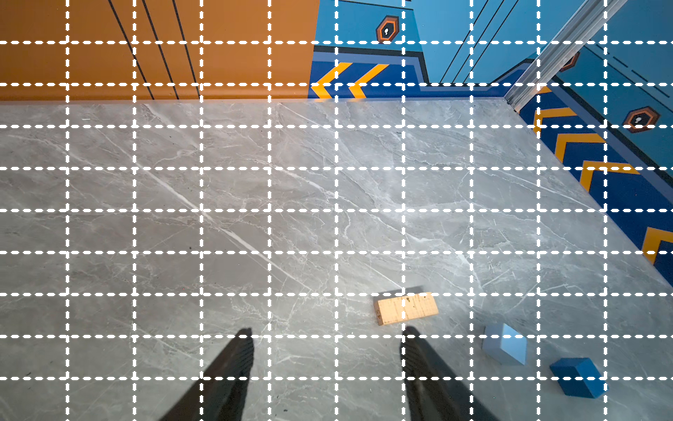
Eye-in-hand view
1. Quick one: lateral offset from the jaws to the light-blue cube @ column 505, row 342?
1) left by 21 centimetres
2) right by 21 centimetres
2) right by 21 centimetres
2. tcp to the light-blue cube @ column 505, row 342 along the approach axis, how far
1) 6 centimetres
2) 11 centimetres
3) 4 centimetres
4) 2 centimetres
2) 11 centimetres
